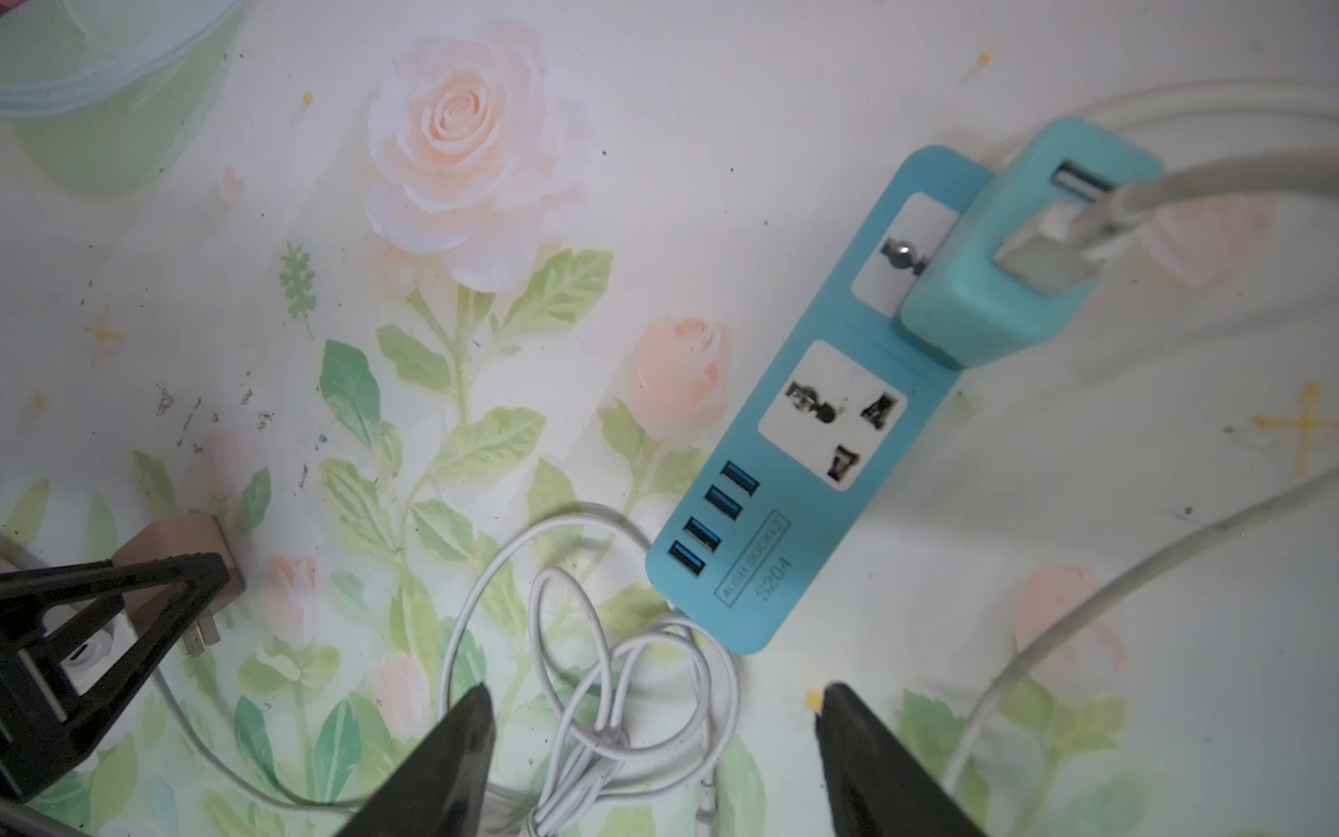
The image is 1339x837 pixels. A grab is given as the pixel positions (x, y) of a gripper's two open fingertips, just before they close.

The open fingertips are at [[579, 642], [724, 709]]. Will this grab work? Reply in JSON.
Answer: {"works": true}

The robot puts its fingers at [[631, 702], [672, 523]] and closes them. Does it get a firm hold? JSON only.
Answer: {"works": false, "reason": "slips"}

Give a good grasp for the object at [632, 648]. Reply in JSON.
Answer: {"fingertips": [[608, 766], [649, 592]]}

